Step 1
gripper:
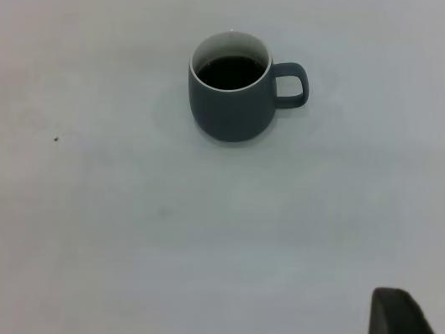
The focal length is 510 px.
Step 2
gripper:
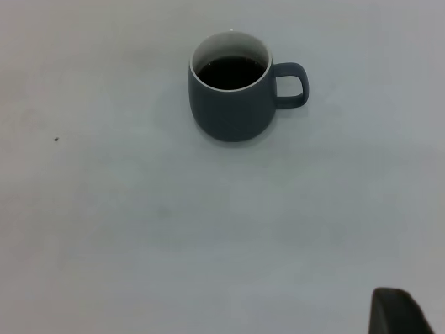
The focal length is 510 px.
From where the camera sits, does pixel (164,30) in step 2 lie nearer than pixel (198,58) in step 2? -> no
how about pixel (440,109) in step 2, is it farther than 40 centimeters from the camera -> yes
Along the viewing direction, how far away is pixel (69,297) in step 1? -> The depth is 50 centimeters.
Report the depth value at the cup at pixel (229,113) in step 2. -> The cup at pixel (229,113) in step 2 sits about 52 centimeters away.
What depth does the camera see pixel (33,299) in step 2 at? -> Around 50 centimeters.
